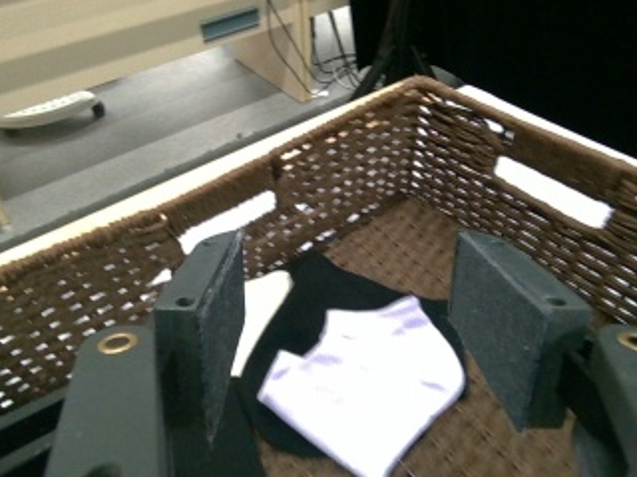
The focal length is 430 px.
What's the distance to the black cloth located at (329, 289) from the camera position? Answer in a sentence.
Seen from the camera, the black cloth located at (329, 289) lies at a depth of 0.293 m.
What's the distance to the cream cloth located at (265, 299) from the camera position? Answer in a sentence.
Seen from the camera, the cream cloth located at (265, 299) lies at a depth of 0.318 m.
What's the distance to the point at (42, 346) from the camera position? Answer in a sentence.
Seen from the camera, the point at (42, 346) lies at a depth of 0.263 m.
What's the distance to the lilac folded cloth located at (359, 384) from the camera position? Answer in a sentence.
Seen from the camera, the lilac folded cloth located at (359, 384) lies at a depth of 0.263 m.
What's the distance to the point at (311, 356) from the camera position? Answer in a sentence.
Seen from the camera, the point at (311, 356) lies at a depth of 0.258 m.
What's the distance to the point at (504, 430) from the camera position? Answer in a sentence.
Seen from the camera, the point at (504, 430) lies at a depth of 0.270 m.
